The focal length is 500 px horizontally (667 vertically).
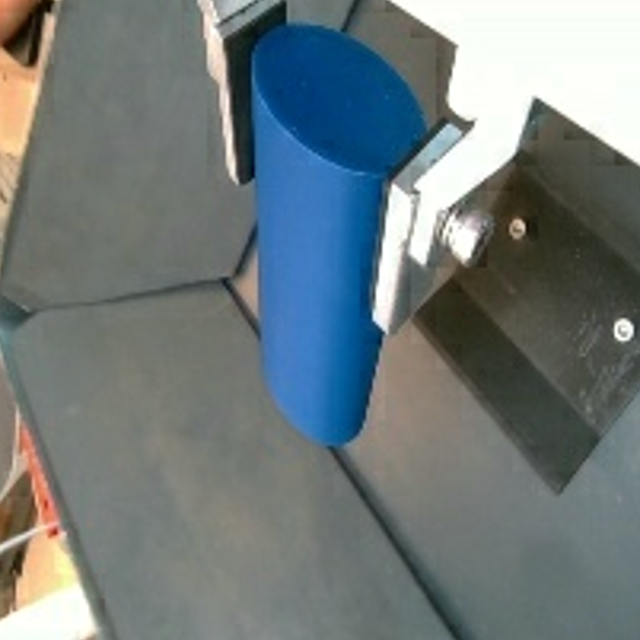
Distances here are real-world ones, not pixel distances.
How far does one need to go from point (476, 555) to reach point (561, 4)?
338 millimetres

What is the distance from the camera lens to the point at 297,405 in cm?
18.4

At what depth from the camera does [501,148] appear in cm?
9.7

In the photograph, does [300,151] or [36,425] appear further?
[36,425]

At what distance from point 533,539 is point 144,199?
37.9 cm

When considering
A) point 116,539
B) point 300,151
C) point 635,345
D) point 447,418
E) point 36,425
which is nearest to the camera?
point 300,151

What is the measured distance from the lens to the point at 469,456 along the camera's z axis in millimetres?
357

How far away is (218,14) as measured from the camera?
5.25 inches

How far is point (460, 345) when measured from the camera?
1.078 feet

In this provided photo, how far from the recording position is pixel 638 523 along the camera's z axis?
29.8cm

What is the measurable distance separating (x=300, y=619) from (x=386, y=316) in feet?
0.93

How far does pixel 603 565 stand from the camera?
0.31 m

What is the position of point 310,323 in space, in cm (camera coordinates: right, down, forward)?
(-0.3, 0.1, 15.5)

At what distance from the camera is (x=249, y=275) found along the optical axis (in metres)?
0.48

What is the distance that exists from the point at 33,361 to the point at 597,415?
0.47m

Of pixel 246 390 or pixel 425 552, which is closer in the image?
pixel 425 552

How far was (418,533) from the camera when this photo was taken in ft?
1.25

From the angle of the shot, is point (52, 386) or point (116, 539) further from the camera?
point (52, 386)

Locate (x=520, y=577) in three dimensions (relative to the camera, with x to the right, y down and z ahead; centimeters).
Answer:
(13.5, 13.0, 33.8)

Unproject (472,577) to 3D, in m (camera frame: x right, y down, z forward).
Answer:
(0.109, 0.138, 0.357)

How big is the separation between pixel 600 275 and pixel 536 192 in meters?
0.05

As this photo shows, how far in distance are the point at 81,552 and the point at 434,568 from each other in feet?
0.92

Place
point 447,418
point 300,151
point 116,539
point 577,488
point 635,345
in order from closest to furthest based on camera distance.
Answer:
point 300,151, point 635,345, point 577,488, point 447,418, point 116,539
